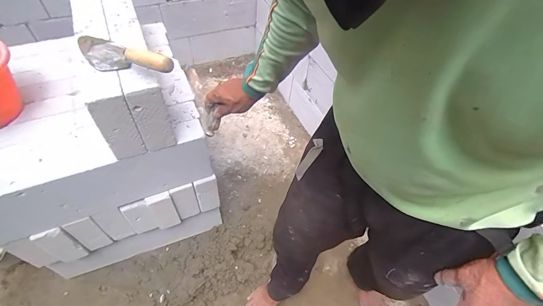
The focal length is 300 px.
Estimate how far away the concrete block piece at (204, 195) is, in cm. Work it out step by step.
Endpoints: (203, 178), (212, 209)
Actual size ~ 10.8 cm
Size in pixels = sqrt((212 - 203)**2 + (209 - 178)**2) = 32 px
Depth = focal length * actual size / size in pixels = 300 * 10.8 / 32 = 101.2 cm
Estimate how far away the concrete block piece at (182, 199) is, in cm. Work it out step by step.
Endpoints: (179, 186), (191, 216)
Actual size ~ 11.0 cm
Size in pixels = sqrt((191 - 179)**2 + (216 - 186)**2) = 32 px
Depth = focal length * actual size / size in pixels = 300 * 11.0 / 32 = 103.1 cm
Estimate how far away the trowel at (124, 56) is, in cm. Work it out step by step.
Endpoints: (77, 45), (174, 67)
Actual size ~ 21.5 cm
Size in pixels = sqrt((174 - 77)**2 + (67 - 45)**2) = 99 px
Depth = focal length * actual size / size in pixels = 300 * 21.5 / 99 = 65.2 cm
